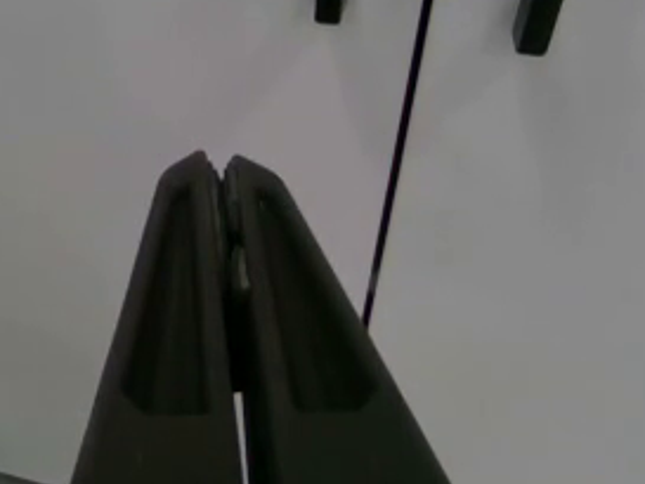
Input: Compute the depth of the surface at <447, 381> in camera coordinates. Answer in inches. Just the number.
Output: 19.0
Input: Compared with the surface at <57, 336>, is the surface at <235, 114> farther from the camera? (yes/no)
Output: no
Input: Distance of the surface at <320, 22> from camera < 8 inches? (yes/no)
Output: no
